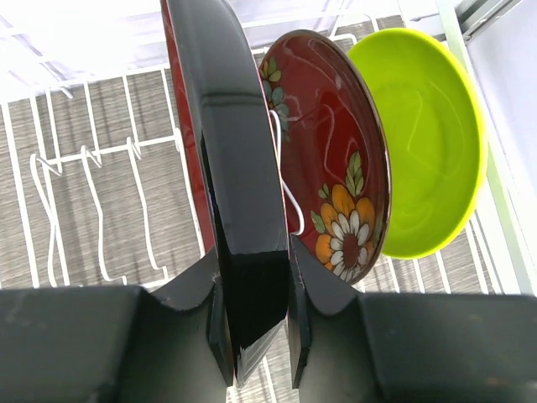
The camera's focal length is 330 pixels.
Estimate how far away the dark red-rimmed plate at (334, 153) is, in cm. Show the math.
Actual size ~ 14.1 cm
Edge pixels: (306, 31), (359, 279)
Apparent size = sqrt((359 - 306)**2 + (279 - 31)**2) = 254 px
Depth = focal length * actual size / apparent size = 330 * 14.1 / 254 = 18.3 cm
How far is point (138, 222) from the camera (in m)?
0.277
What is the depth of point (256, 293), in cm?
9.7
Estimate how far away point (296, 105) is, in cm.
20.0
